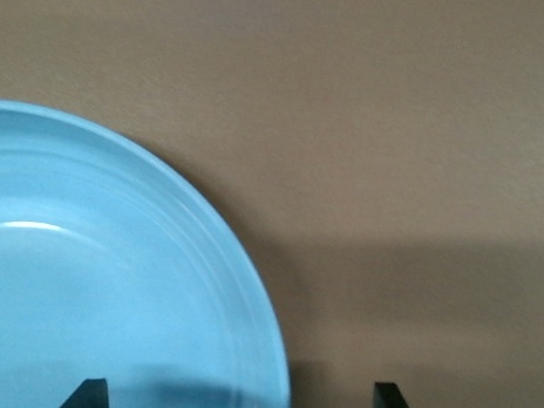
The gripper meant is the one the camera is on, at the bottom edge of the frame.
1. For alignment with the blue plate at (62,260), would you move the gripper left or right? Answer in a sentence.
The lateral correction needed for the blue plate at (62,260) is to the left.
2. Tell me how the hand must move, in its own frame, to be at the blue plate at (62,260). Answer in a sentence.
It's 6.7 cm left, 4.7 cm up and 0.8 cm forward in the gripper's frame.
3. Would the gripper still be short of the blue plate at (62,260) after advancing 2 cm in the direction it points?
no
